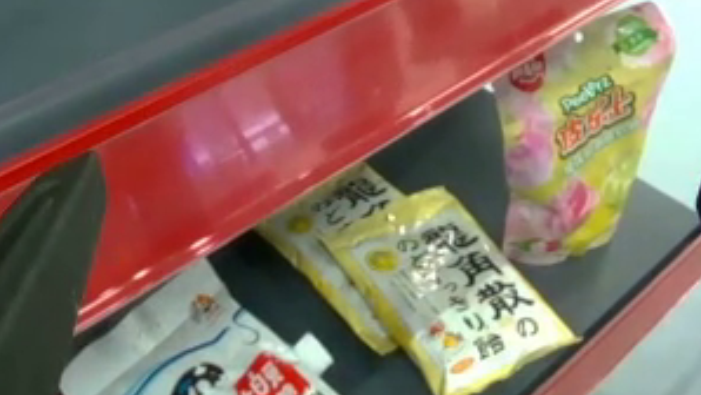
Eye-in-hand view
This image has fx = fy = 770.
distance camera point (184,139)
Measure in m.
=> 0.191
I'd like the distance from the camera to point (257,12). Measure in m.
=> 0.200
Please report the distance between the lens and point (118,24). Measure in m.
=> 0.202
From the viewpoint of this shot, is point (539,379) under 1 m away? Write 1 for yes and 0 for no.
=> 1
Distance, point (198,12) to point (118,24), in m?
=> 0.021
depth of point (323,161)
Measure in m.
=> 0.218
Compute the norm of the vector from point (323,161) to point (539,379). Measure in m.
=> 0.432
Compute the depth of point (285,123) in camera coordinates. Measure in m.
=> 0.208
